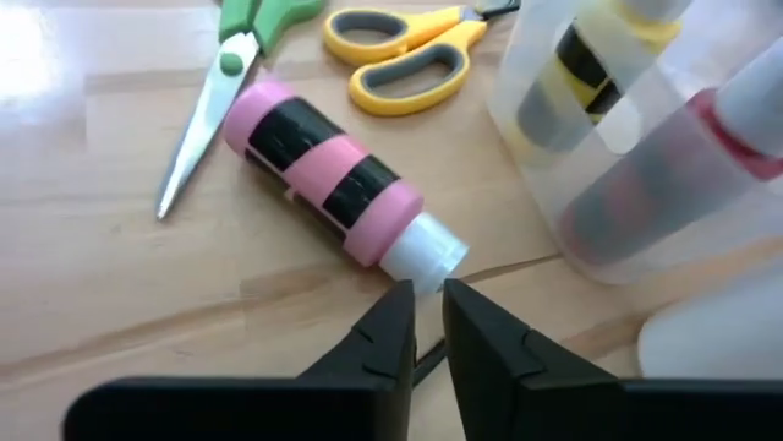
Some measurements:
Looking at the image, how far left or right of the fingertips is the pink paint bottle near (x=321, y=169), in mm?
That's 36 millimeters to the left.

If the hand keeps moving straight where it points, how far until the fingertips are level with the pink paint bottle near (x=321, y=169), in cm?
3.9 centimeters along the approach axis.

